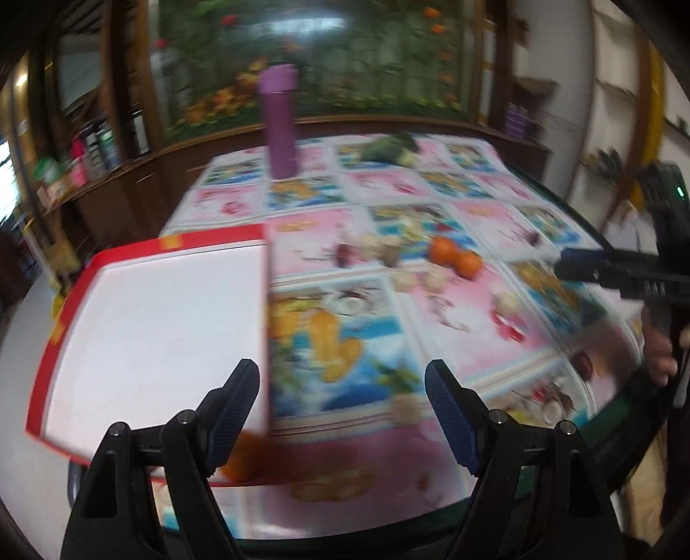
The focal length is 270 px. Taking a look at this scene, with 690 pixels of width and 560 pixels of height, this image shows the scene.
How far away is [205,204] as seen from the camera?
1.323ft

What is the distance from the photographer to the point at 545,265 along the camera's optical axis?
0.949 feet

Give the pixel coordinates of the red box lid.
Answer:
(86, 276)

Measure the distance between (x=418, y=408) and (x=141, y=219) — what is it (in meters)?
1.616

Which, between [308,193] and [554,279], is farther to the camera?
[308,193]

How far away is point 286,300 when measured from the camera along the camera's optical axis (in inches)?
9.90

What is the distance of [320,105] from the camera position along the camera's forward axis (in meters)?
1.144

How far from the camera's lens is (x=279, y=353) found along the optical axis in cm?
21.0

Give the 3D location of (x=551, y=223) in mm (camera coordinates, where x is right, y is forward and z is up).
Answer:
(400, 380, 131)

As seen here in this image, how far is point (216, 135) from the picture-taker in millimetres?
1068

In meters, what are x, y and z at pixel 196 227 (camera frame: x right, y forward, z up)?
(-0.219, 0.348, 0.096)

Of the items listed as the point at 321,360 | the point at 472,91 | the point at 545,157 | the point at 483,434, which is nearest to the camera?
the point at 483,434

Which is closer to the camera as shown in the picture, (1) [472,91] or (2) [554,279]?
(2) [554,279]

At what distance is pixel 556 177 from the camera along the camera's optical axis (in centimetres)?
120.7

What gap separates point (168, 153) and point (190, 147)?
0.449 feet

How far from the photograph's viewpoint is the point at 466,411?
73 millimetres

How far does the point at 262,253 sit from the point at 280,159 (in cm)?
25.6

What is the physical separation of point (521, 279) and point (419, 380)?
0.194 metres
